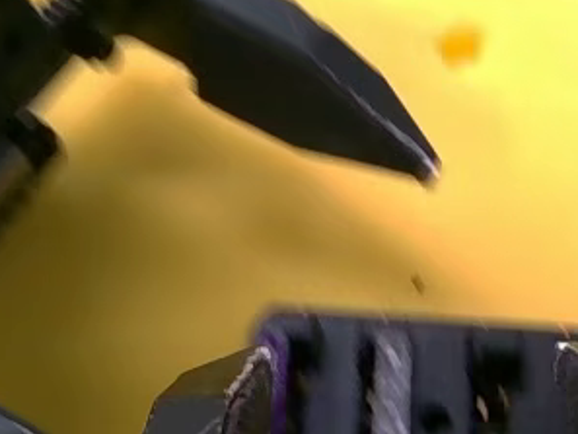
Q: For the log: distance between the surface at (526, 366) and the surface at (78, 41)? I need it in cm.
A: 10.2 cm
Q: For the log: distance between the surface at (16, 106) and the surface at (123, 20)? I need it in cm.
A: 2.6 cm
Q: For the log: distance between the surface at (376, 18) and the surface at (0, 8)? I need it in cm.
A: 9.5 cm
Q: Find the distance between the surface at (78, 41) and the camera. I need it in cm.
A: 15.2 cm
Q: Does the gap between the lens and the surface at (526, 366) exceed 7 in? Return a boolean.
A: false
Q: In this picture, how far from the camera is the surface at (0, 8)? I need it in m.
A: 0.130 m
